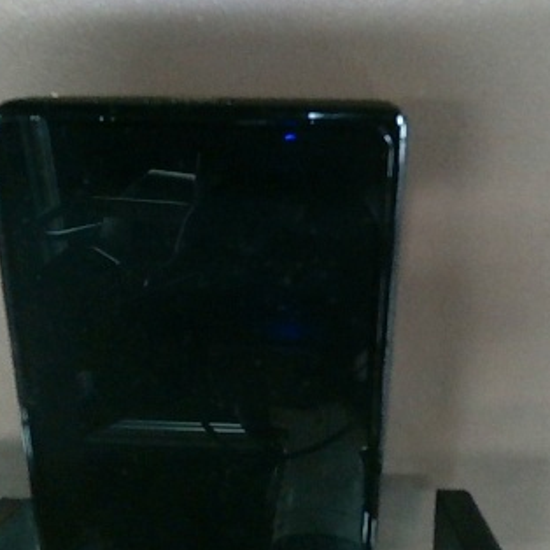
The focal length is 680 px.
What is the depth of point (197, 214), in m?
0.110
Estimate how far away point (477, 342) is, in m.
0.137
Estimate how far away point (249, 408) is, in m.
0.121
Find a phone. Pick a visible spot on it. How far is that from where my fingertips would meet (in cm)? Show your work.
Where the fingertips would meet: at (241, 505), depth ≈ 16.4 cm
Phone: at (198, 247), depth ≈ 11.1 cm
Forward = object depth − fingertip depth = 11.1 − 16.4 = -5.3 cm
Right of the fingertips ≈ -0.4 cm
Down from the fingertips ≈ -6.1 cm
Total distance = √(forward² + right² + down²) = √((-5.3)² + (-0.4)² + (-6.1)²) = 8.1 cm
